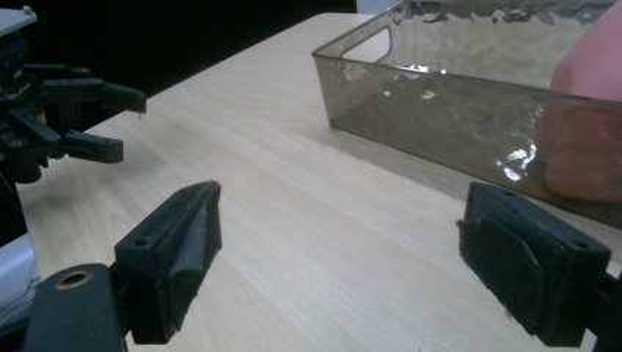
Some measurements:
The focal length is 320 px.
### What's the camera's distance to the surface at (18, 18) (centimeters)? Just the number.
25.1

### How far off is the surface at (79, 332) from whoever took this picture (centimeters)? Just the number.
4.9

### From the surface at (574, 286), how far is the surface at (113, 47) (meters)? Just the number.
1.008

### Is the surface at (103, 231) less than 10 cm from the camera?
No.

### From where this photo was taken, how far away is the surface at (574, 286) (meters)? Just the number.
0.064

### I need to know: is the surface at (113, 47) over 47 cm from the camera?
Yes.

